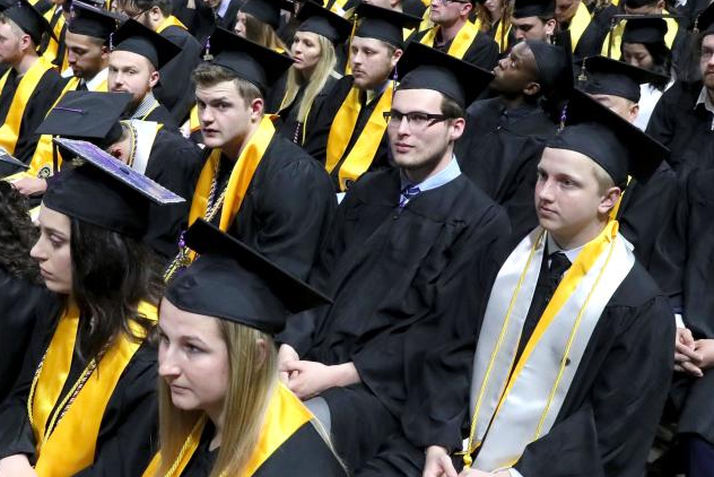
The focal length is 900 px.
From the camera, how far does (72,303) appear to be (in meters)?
2.59

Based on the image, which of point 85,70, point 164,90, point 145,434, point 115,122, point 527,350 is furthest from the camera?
point 164,90

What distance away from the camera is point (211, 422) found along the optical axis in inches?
83.8

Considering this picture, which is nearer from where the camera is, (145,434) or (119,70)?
(145,434)

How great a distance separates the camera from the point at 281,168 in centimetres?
394

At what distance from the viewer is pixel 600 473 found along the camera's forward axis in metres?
2.78

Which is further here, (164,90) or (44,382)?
(164,90)

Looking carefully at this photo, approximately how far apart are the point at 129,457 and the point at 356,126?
10.2 feet

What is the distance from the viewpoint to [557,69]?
187 inches

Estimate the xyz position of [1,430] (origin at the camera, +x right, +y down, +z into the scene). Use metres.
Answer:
(-1.10, 0.60, 2.70)

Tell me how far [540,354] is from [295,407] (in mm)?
1120

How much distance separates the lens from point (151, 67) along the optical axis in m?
4.95

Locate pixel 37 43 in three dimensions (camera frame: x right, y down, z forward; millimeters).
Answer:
(-2211, -1354, 6039)

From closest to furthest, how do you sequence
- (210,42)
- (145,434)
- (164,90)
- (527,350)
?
(145,434), (527,350), (210,42), (164,90)

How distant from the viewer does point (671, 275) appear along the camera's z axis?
3965mm

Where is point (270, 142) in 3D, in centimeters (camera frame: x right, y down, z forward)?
(-39, -43, 406)

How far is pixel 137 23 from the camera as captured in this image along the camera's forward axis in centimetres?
501

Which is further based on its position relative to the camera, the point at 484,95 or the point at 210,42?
the point at 484,95

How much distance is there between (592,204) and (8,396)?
1943mm

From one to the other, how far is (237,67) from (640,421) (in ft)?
7.99

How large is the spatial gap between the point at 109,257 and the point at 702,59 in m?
3.62

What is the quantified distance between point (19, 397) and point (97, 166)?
0.88 m

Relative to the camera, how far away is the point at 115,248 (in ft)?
8.19
